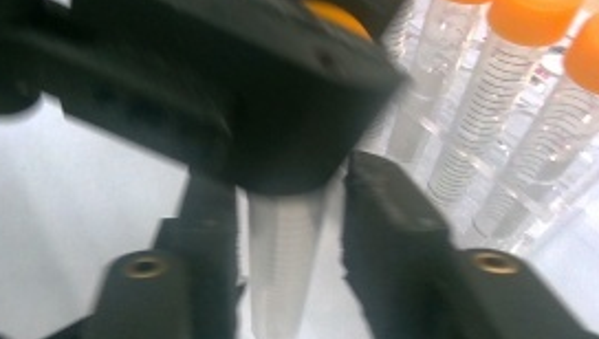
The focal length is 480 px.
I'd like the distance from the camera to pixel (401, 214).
0.080 meters

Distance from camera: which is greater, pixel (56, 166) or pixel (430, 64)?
Pixel (56, 166)

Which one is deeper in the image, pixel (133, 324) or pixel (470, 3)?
Pixel (470, 3)

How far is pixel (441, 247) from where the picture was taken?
0.077 meters

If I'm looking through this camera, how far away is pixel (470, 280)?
0.068 meters

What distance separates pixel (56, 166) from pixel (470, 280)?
0.229 meters

